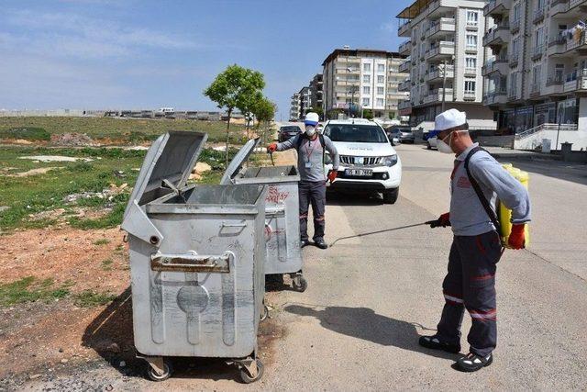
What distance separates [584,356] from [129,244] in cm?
341

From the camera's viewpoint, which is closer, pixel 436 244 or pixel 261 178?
pixel 261 178

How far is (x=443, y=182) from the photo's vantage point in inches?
665

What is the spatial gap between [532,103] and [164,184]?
5177cm

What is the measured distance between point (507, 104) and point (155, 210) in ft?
185

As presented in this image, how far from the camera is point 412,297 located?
213 inches

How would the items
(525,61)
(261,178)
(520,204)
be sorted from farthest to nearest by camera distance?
(525,61)
(261,178)
(520,204)

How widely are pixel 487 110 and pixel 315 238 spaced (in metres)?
68.5

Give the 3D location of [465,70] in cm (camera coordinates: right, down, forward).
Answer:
(2212, -1616, 6906)

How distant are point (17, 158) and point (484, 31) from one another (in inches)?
2465

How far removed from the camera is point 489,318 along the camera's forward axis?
3.77m

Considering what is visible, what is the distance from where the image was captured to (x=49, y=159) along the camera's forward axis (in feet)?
84.5

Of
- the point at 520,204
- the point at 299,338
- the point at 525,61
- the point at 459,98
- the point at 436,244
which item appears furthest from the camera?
the point at 459,98

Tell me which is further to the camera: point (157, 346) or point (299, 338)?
point (299, 338)

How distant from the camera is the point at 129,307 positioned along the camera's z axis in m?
4.95

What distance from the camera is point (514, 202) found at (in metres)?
3.43

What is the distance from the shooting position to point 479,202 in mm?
3721

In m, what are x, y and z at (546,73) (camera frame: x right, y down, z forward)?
(21.31, -10.29, 45.28)

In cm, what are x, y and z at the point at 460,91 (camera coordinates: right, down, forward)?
(2138, -1335, 6856)

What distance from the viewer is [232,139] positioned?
158 ft

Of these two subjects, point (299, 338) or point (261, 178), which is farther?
point (261, 178)

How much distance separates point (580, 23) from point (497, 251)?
4415cm

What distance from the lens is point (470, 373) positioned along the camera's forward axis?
148 inches
